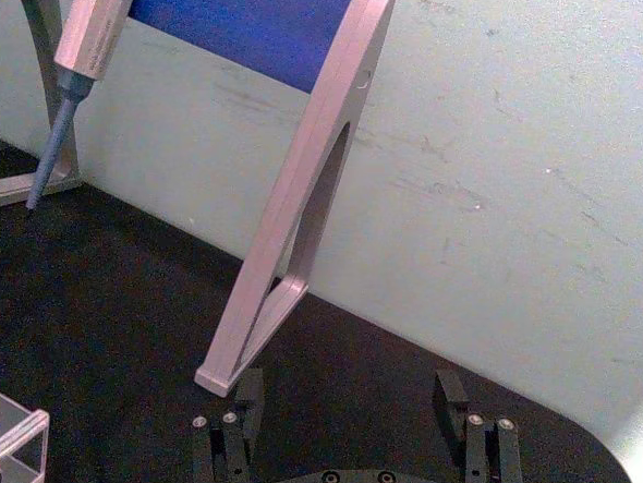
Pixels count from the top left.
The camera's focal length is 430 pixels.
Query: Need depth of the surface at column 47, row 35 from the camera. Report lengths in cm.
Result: approximately 37.5 centimeters
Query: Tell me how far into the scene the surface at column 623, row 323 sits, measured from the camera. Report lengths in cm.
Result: approximately 37.9 centimeters
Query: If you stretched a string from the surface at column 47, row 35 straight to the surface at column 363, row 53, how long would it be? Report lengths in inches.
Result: approximately 11.8 inches
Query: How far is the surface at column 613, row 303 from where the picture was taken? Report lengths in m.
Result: approximately 0.377 meters
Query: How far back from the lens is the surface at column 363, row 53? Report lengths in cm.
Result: approximately 24.8 centimeters
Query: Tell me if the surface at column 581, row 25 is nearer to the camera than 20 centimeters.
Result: no
